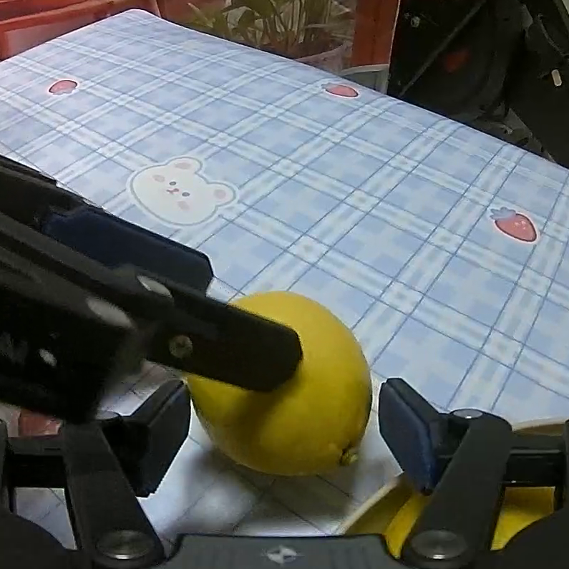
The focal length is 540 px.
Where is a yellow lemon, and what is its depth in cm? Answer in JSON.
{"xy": [298, 429], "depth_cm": 13.1}
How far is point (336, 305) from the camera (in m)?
0.228
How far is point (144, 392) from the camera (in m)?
0.194
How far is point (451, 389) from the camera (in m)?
0.196
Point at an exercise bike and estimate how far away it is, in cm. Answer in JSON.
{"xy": [489, 50], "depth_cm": 97.7}
